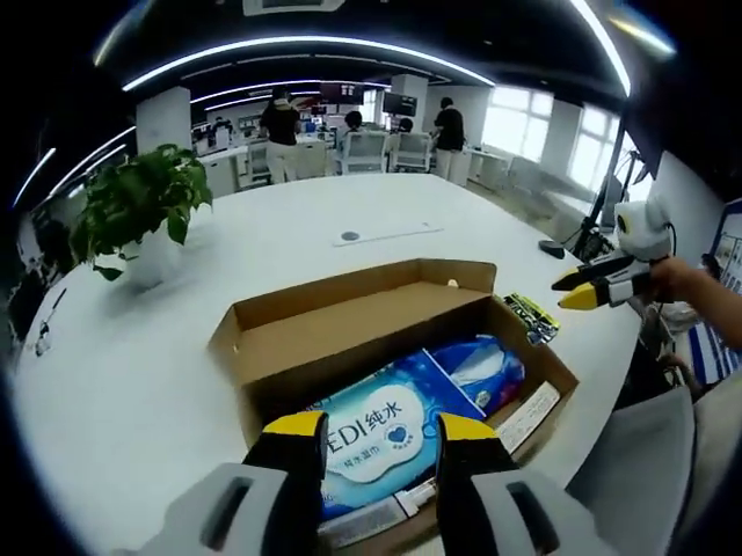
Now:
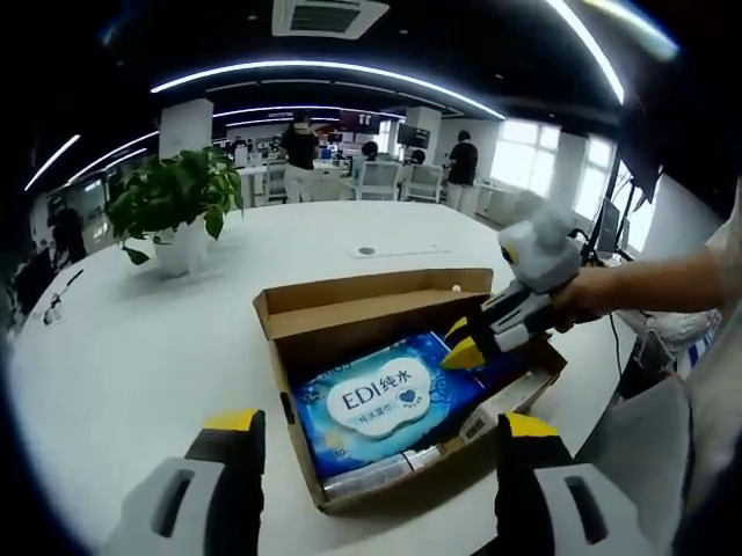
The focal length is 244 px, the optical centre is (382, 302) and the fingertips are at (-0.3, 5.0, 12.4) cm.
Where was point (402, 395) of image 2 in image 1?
[391, 434]
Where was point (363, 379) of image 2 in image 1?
[346, 415]
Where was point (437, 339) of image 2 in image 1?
[431, 360]
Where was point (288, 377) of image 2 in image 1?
[259, 421]
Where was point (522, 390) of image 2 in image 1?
[528, 420]
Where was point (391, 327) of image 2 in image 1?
[374, 352]
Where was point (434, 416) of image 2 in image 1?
[428, 454]
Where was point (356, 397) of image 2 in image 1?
[340, 438]
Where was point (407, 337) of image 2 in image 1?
[395, 360]
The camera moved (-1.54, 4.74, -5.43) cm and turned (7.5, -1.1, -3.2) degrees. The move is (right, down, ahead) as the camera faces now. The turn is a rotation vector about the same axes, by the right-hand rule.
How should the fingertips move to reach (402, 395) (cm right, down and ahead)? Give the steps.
Same point in image 1: (391, 434)
Lens distortion: too large to triangulate
Depth by eye ≈ 23.0 cm
Right of the camera ≈ 2.0 cm
Down from the camera ≈ 9.2 cm
Offset = (right, down, depth) − fingertips = (2.0, 9.2, 23.0) − (-0.3, 5.0, 12.4) = (2.3, 4.2, 10.6) cm
Would the fingertips close on that exact spot? no
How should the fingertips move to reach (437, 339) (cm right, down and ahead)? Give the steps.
Same point in image 1: (431, 360)
Lens distortion: small
Corrected for the turn = (431, 360) rotated by (-7.5, 1.1, 3.2) degrees = (434, 398)
Disparity in y = 398 − 339 = 59 px
Pixels from centre = 398 − 302 = 96 px
Depth = (focal length × move down − pixels from centre × move ahead) / disparity = (244 × 4.74 − 96 × (-5.43)) / 59 = (1156.56 − (-521.28)) / 59 = 1677.84 / 59 = 28.4 cm
Right of the camera ≈ 6.6 cm
Down from the camera ≈ 4.5 cm
Offset = (right, down, depth) − fingertips = (6.6, 4.5, 28.4) − (-0.3, 5.0, 12.4) = (6.9, -0.5, 16.0) cm
Would the fingertips close on that exact spot? no
